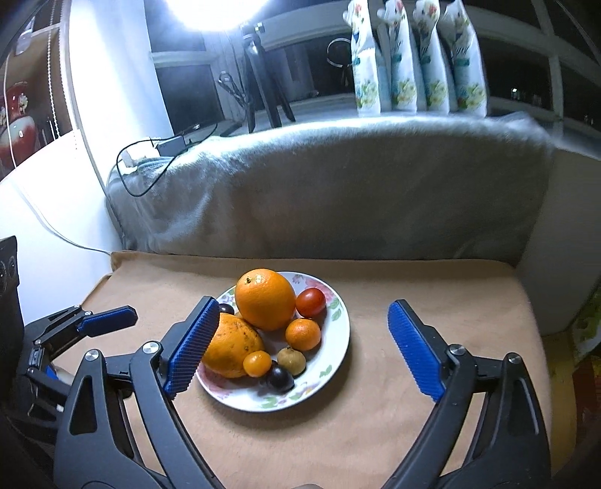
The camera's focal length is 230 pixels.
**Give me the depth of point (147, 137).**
53.8 centimetres.

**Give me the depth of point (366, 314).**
24.6 centimetres.

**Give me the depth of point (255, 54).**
28.2 centimetres.

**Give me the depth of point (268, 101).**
31.4 centimetres.

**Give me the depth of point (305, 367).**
20.7 centimetres.

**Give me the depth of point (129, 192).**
38.1 centimetres.

